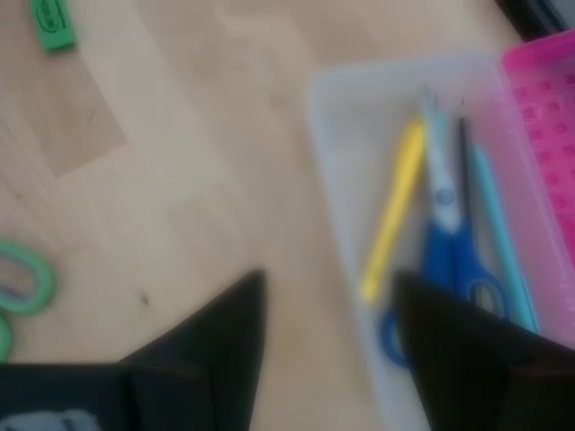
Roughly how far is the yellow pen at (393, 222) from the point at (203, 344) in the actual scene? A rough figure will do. Roughly 19 cm.
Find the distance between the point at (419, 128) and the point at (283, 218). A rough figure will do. Roughly 11 cm.
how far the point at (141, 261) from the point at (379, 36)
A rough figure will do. Roughly 23 cm.
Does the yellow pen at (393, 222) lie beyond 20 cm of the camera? Yes.
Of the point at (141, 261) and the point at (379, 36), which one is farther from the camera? The point at (379, 36).
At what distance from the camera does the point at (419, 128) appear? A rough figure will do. Roughly 26 cm.
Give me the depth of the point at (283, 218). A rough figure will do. Roughly 25 cm.
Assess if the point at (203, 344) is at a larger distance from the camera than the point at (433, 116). No.
